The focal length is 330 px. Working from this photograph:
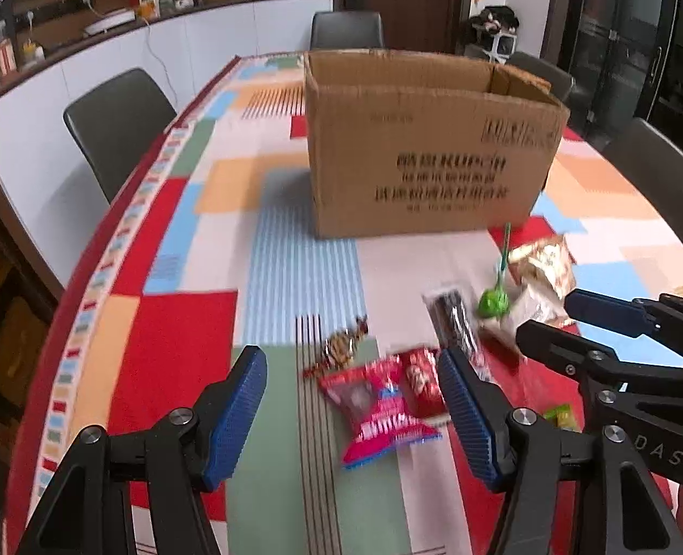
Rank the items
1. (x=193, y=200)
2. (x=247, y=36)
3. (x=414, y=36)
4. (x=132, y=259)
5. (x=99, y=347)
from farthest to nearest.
(x=414, y=36) → (x=247, y=36) → (x=193, y=200) → (x=132, y=259) → (x=99, y=347)

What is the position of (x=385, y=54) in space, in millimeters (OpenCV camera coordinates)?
(46, -242, 301)

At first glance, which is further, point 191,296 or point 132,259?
point 132,259

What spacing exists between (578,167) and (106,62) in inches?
58.39

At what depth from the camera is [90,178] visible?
0.850 metres

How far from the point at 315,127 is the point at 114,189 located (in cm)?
67.9

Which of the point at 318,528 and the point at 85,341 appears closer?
the point at 318,528

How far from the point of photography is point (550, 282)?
23.7 cm

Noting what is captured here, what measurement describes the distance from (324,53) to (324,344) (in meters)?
0.291

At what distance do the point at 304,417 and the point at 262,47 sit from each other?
2.065 m

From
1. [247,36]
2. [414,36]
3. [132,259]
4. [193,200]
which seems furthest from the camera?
[414,36]

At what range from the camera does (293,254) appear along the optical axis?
30.8cm

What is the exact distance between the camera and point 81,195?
819 mm

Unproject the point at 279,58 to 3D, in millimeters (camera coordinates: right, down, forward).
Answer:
(-217, -744, 940)

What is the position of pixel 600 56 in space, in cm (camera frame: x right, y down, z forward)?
(135.6, -115.3, 103.8)

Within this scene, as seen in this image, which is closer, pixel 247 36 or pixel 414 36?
pixel 247 36

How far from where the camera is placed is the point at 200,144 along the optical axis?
1.538 feet

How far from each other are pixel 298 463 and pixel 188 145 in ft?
1.584

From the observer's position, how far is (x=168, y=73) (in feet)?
4.324

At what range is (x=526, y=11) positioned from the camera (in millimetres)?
1373

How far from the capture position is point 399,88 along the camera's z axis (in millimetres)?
208

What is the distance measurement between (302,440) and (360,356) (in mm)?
75

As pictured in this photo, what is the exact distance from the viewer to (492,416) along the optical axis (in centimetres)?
7.6
